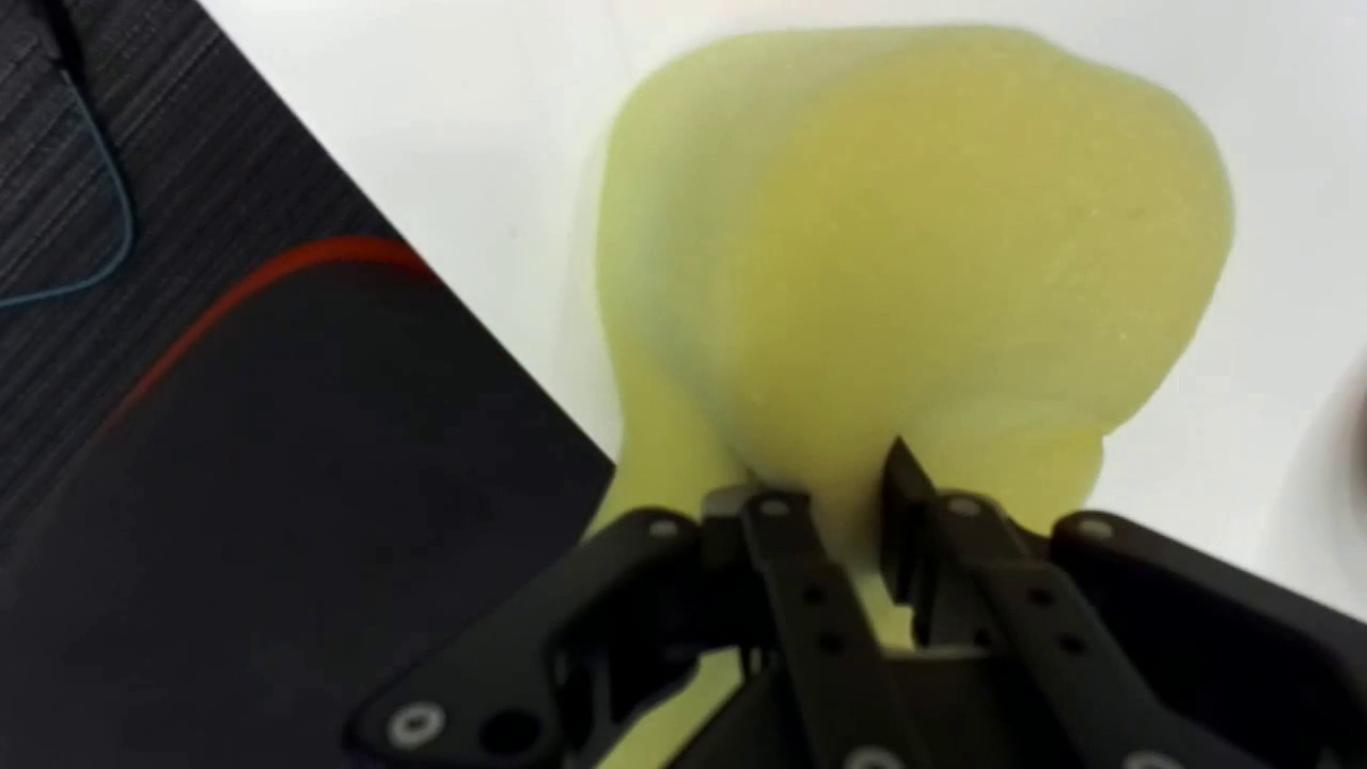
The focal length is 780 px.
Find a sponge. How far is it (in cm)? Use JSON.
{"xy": [961, 235], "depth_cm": 13.1}
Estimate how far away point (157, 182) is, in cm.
81.3
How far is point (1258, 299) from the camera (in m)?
0.267
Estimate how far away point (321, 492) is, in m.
0.508
